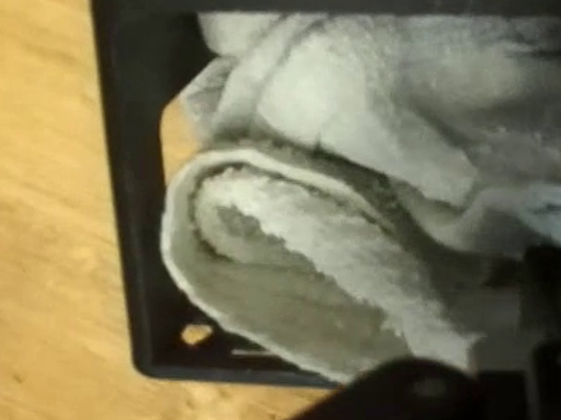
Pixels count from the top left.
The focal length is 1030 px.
Estimate the distance from the camera to the surface at (59, 191). Use centimeters. Digits only.

33.6

Is the surface at (426, 398) more distant from the camera than 25 cm?

no

How much extra depth does the surface at (56, 152) have over the surface at (308, 48) (centimeters)? Digits only.

15.4

ok so the surface at (31, 294) and the surface at (360, 152), which one is further away from the camera in this shot

surface at (31, 294)

What's the depth to the surface at (362, 245) (centimeters)? Digits only.

17.0

